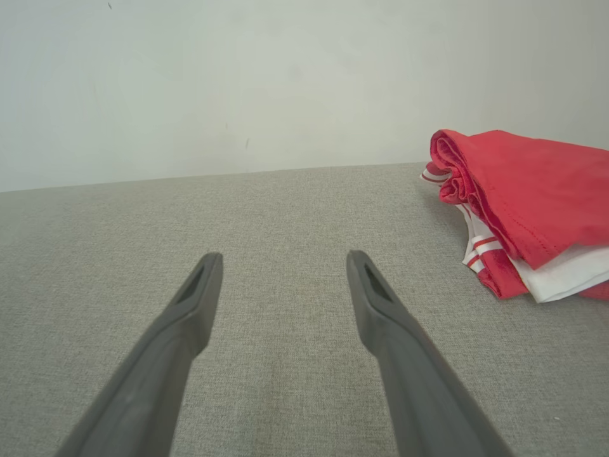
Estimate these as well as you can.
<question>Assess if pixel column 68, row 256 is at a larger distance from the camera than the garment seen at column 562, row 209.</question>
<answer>Yes.</answer>
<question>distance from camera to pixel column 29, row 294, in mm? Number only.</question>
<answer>251</answer>
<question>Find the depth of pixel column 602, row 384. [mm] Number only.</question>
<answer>165</answer>
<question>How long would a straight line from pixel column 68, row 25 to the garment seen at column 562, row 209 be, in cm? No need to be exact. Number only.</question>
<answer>73</answer>
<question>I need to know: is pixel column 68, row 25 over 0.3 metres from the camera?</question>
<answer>Yes.</answer>
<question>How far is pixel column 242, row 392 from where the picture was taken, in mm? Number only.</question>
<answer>174</answer>
